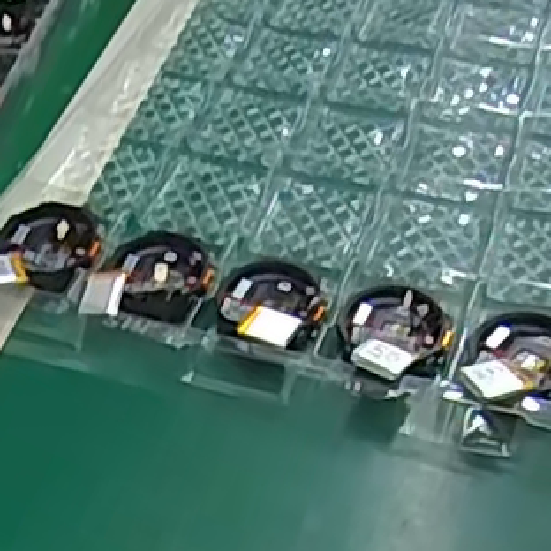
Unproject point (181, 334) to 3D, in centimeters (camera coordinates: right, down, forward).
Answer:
(-4.1, 2.6, 43.9)

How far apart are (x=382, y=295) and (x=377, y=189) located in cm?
8.3

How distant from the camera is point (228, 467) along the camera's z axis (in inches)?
16.19

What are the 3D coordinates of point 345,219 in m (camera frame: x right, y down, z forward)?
(0.036, -0.028, 0.521)

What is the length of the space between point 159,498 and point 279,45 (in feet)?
1.109

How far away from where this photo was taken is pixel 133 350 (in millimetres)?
441

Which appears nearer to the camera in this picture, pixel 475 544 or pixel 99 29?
pixel 475 544

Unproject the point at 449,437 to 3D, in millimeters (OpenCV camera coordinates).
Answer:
(71, 66, 415)

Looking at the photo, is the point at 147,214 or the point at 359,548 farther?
the point at 147,214

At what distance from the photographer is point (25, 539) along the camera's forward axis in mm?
392

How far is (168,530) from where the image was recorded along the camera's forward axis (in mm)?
394

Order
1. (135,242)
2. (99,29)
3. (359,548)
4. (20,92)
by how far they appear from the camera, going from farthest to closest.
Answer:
(99,29)
(20,92)
(135,242)
(359,548)

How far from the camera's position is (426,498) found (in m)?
0.402

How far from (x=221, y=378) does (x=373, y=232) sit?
0.404 ft

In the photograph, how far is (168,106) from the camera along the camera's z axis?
1.956 ft

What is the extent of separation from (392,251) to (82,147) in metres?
0.186

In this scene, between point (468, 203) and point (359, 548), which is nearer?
point (359, 548)

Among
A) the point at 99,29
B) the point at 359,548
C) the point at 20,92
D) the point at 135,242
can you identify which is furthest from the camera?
the point at 99,29

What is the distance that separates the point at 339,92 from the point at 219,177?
10.4 cm

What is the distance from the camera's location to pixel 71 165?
555mm

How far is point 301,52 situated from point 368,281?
0.682ft

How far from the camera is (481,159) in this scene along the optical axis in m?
0.555

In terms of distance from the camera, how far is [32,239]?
50.6 cm
